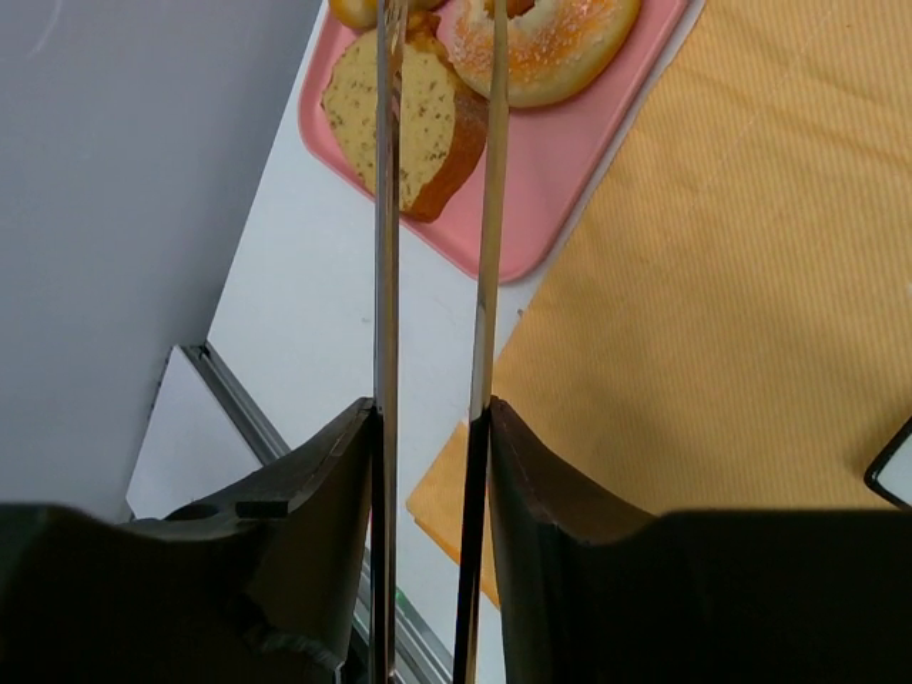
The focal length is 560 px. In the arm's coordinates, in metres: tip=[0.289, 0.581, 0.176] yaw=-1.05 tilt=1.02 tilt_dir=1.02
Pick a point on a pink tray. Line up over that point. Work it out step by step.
Pink tray: at (559, 143)
Going straight down, the gripper lands at: (632, 376)
Gap right in the picture ≈ -0.039 m
Gap up in the picture ≈ 0.116 m
Picture right, in the arm's axes = (cos(yaw), sin(yaw)) = (cos(-1.05), sin(-1.05)) = (0.498, -0.867)
Picture up, in the arm's axes = (-sin(yaw), cos(yaw)) = (0.867, 0.498)
Move = gap right · picture right + gap up · picture up = -0.039 · (0.498, -0.867) + 0.116 · (0.867, 0.498) = (0.081, 0.092) m
Target = tip + move = (0.289, 0.581) + (0.081, 0.092) = (0.370, 0.673) m
Length of the move = √(0.081² + 0.092²) = 0.123 m
Already lined up (within 0.02 m)? 0.123 ≥ 0.02, so no
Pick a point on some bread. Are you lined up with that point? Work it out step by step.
Bread: at (445, 117)
Going straight down, the gripper lands at: (632, 376)
Gap right in the picture ≈ -0.092 m
Gap up in the picture ≈ 0.132 m
Picture right, in the arm's axes = (cos(yaw), sin(yaw)) = (cos(-1.05), sin(-1.05)) = (0.498, -0.867)
Picture up, in the arm's axes = (-sin(yaw), cos(yaw)) = (0.867, 0.498)
Move = gap right · picture right + gap up · picture up = -0.092 · (0.498, -0.867) + 0.132 · (0.867, 0.498) = (0.069, 0.146) m
Target = tip + move = (0.289, 0.581) + (0.069, 0.146) = (0.358, 0.727) m
Length of the move = √(0.069² + 0.146²) = 0.161 m
Lined up (within 0.02 m)? 0.161 ≥ 0.02, so no
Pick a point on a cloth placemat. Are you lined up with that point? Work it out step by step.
Cloth placemat: at (707, 352)
Going straight down, the gripper lands at: (632, 376)
Gap right in the picture ≈ 0.033 m
Gap up in the picture ≈ 0.012 m
Picture right, in the arm's axes = (cos(yaw), sin(yaw)) = (cos(-1.05), sin(-1.05)) = (0.498, -0.867)
Picture up, in the arm's axes = (-sin(yaw), cos(yaw)) = (0.867, 0.498)
Move = gap right · picture right + gap up · picture up = 0.033 · (0.498, -0.867) + 0.012 · (0.867, 0.498) = (0.027, -0.023) m
Target = tip + move = (0.289, 0.581) + (0.027, -0.023) = (0.316, 0.558) m
Length of the move = √(0.027² + (-0.023)²) = 0.035 m
Lined up (within 0.02 m)? 0.035 ≥ 0.02, so no
